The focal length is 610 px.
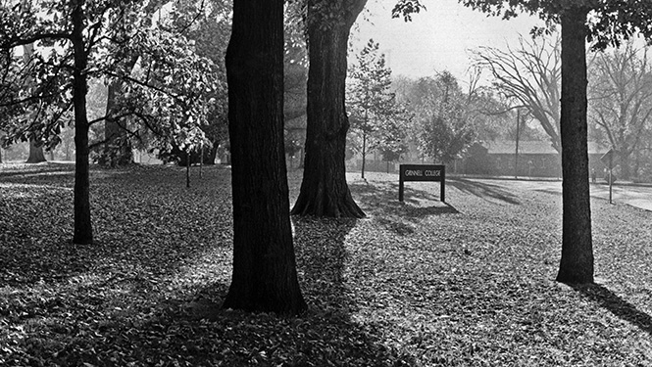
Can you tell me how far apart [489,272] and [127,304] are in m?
6.57

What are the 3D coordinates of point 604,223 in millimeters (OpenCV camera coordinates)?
(10244, 1479, 22500)

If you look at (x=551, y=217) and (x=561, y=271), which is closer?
(x=561, y=271)

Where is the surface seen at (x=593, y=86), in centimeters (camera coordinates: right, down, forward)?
(2938, -1065, 6712)

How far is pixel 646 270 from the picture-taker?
1261cm

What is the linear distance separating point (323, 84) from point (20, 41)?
24.8 ft

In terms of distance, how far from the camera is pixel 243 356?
208 inches

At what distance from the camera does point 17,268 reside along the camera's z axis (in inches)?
304

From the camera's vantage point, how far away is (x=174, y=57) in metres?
10.1

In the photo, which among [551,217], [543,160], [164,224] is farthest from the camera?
[543,160]

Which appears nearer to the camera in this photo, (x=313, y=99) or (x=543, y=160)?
(x=313, y=99)

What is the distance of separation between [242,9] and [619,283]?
853cm

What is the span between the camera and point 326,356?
5.78 meters

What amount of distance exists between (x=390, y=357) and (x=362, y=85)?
2793 centimetres

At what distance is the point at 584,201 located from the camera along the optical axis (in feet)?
33.7

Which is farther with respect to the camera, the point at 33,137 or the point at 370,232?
the point at 370,232

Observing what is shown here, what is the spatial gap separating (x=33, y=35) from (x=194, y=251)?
165 inches

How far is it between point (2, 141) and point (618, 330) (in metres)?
9.29

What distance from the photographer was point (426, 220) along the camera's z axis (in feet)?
55.7

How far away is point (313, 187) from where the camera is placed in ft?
49.1

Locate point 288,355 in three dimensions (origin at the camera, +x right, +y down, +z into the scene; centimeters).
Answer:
(-34, 156, 554)

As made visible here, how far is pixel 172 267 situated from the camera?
900 centimetres

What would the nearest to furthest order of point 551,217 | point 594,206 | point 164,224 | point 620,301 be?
point 620,301
point 164,224
point 551,217
point 594,206
